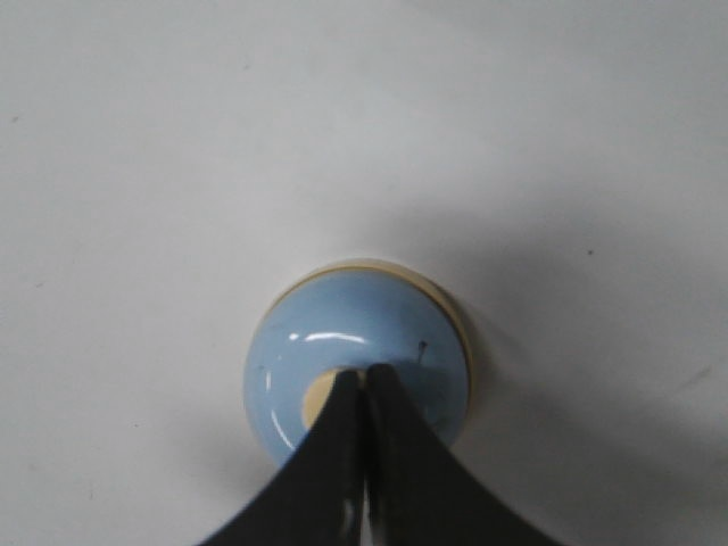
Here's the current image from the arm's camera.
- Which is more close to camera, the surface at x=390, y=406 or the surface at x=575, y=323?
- The surface at x=390, y=406.
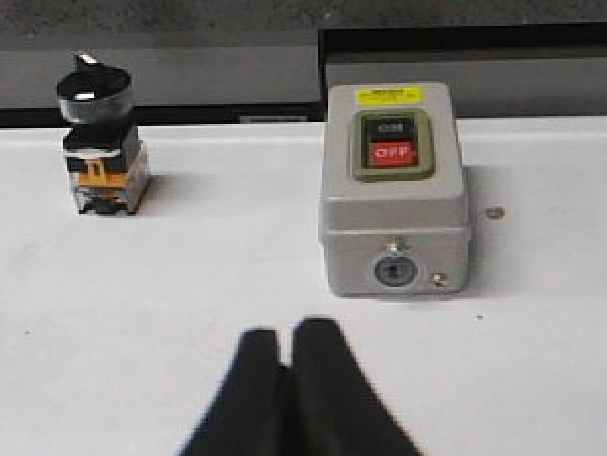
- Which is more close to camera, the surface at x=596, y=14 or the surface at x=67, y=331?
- The surface at x=67, y=331.
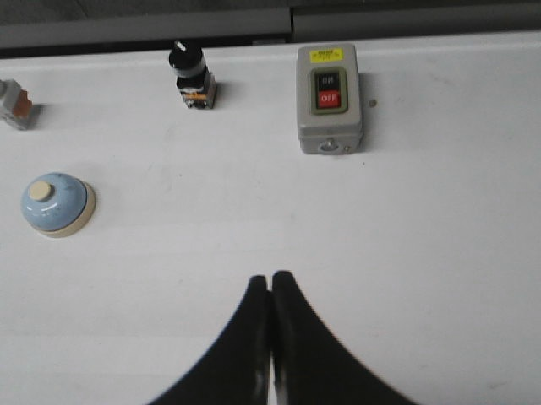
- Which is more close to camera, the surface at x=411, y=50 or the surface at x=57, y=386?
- The surface at x=57, y=386.
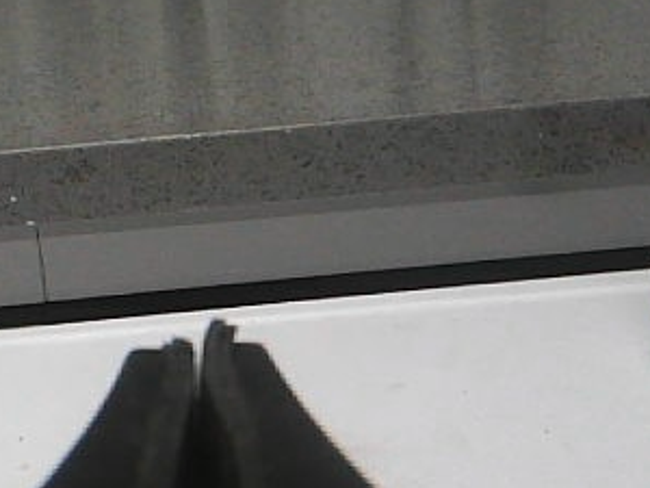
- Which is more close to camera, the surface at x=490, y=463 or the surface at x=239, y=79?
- The surface at x=490, y=463.
